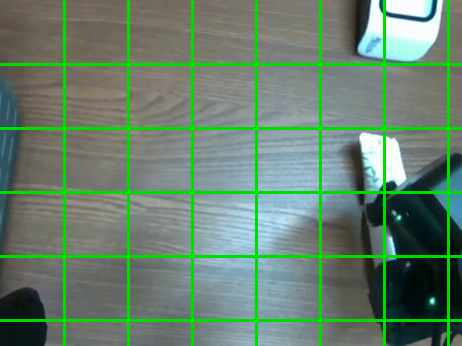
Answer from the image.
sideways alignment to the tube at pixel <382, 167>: Right 13.8cm
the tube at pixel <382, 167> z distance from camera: 50.7cm
